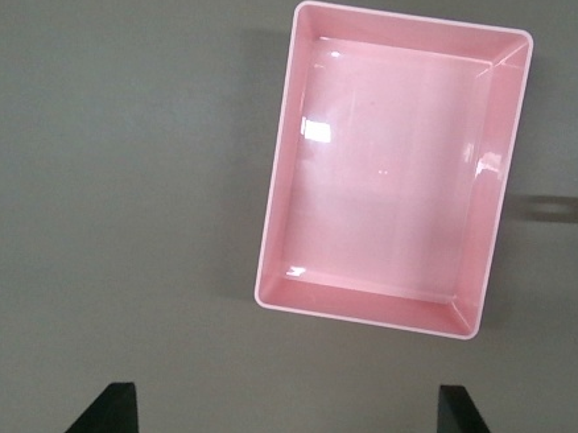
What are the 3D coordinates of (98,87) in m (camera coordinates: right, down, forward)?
(-0.238, -0.161, 0.657)

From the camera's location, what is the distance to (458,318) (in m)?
0.575

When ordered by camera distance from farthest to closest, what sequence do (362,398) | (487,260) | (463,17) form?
(362,398), (463,17), (487,260)

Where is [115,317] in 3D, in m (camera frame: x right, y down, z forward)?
(-0.227, 0.133, 0.683)

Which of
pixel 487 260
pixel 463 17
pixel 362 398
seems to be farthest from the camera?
pixel 362 398

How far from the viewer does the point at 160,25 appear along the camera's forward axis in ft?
2.102

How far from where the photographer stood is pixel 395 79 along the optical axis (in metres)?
0.613

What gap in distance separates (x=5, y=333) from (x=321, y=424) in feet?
1.439

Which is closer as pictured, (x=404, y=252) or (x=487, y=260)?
(x=487, y=260)

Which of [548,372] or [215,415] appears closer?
[548,372]

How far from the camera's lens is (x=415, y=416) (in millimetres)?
650

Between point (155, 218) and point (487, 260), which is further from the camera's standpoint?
point (155, 218)

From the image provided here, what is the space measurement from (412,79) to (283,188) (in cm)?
20.5

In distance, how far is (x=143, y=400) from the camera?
0.690 metres

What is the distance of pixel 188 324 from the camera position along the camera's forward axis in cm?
67.3

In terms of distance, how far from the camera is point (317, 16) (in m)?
0.551

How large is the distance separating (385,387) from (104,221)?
421 millimetres

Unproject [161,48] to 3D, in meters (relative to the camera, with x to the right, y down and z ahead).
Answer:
(-0.157, -0.208, 0.643)

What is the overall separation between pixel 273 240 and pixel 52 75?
0.355m

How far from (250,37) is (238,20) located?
0.99 inches

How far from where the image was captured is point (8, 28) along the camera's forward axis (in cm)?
66.3

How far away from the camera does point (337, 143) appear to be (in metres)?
0.628

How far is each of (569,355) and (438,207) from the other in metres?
0.252
